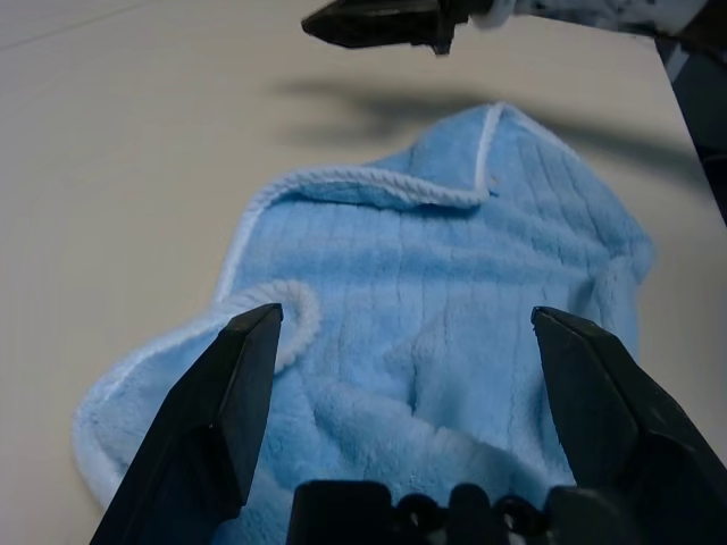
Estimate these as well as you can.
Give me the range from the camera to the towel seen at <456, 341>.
Roughly 206 mm
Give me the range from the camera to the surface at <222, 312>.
Roughly 198 mm
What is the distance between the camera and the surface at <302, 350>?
Roughly 188 mm
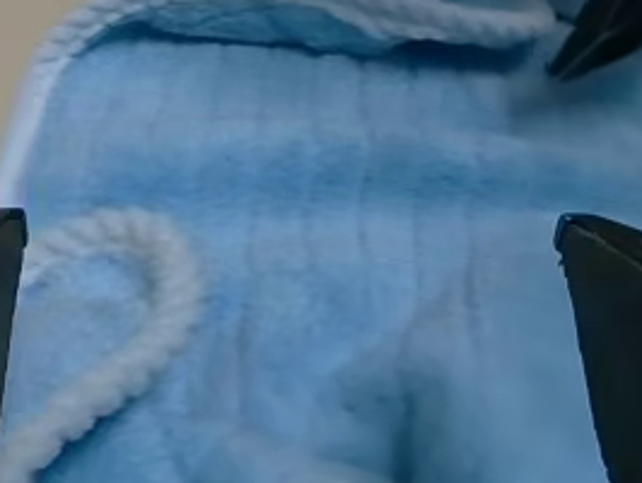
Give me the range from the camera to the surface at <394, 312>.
Roughly 208 mm
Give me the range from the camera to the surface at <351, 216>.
Roughly 225 mm
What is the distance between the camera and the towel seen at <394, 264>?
Roughly 218 mm
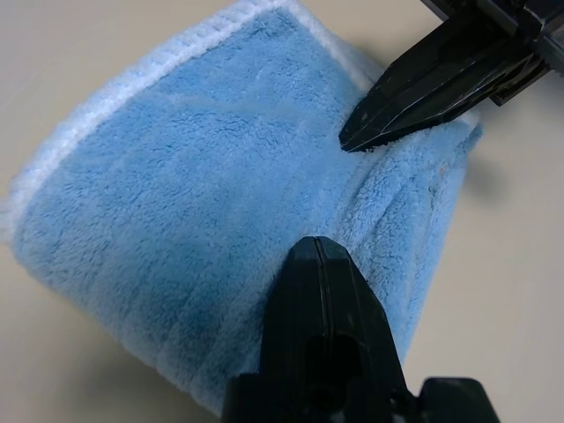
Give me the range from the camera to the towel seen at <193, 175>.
Roughly 119 mm
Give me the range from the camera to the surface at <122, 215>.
Roughly 106 mm
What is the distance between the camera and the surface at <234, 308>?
Roughly 104 mm
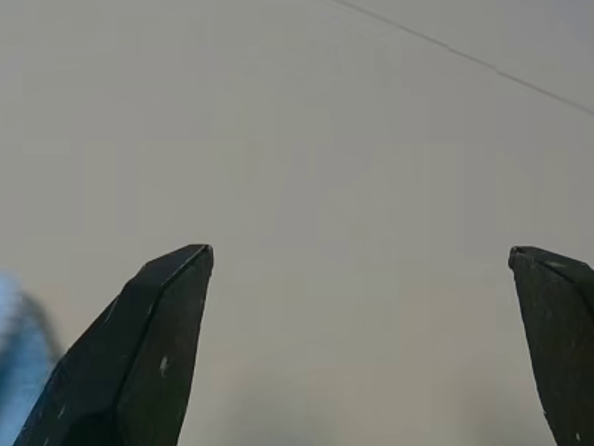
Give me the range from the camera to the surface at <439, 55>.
Roughly 400 mm
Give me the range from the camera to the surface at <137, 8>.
Roughly 379 mm
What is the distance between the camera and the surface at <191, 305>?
Roughly 112 mm
